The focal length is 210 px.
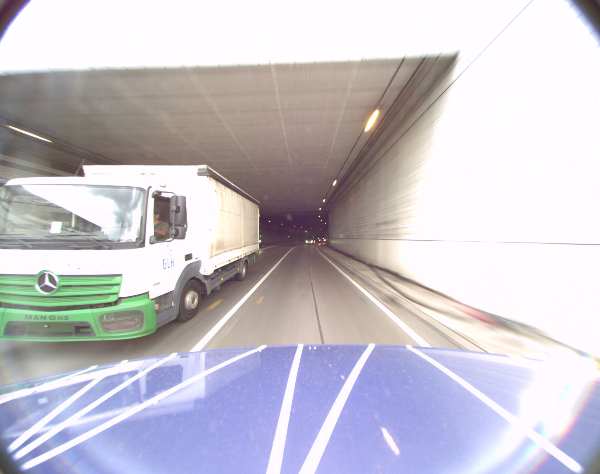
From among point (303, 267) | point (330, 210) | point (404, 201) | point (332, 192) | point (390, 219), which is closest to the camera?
point (404, 201)

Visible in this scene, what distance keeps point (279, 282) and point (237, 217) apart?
285cm

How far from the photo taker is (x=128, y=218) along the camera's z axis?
420cm

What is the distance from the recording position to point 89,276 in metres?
2.70

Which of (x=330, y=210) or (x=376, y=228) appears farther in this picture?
(x=330, y=210)

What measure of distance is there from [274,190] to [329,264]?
786 cm

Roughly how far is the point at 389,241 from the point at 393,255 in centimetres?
62

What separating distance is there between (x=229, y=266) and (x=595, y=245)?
626cm

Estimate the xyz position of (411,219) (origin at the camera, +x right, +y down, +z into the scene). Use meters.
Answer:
(3.32, -0.60, 6.34)

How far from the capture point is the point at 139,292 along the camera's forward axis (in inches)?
110

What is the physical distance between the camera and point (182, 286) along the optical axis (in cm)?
371

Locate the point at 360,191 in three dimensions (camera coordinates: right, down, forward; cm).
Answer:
(344, -277, 1226)

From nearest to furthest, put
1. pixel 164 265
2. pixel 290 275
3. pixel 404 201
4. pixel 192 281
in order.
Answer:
pixel 164 265 → pixel 192 281 → pixel 404 201 → pixel 290 275

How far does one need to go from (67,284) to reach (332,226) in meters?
24.3

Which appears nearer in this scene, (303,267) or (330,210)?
(303,267)

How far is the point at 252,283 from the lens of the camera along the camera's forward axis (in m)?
7.65

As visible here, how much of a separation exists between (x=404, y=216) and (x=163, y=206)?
6509 millimetres

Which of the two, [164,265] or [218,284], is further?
[218,284]

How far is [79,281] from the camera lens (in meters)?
2.69

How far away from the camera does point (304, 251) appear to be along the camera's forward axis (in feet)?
70.3

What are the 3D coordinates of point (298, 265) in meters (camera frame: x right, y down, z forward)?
(-0.13, 1.47, 11.81)

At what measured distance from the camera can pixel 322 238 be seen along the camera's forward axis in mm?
58103

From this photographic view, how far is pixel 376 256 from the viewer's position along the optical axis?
9.43 meters
